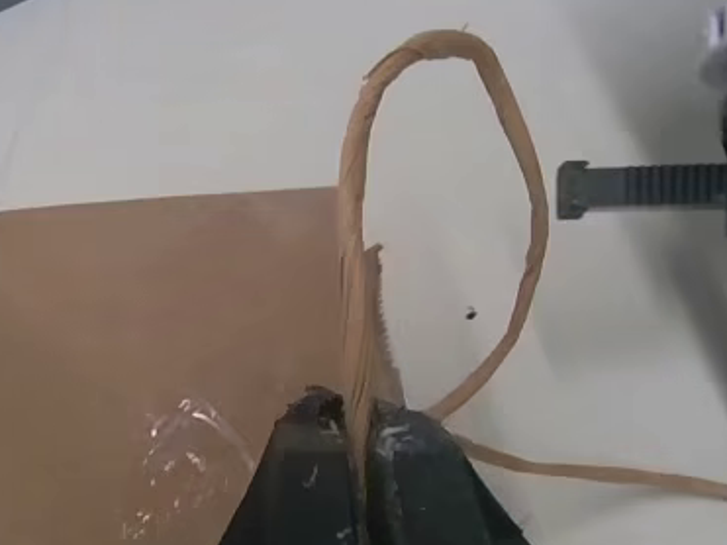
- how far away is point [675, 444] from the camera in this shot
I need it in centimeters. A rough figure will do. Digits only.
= 19
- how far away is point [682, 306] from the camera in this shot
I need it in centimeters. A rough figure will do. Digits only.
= 21
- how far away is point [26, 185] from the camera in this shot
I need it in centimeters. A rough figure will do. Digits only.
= 39
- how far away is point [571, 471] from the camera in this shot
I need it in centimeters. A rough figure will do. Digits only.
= 19
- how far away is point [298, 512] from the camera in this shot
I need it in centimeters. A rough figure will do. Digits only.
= 7
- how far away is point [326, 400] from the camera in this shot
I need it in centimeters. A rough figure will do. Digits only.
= 9
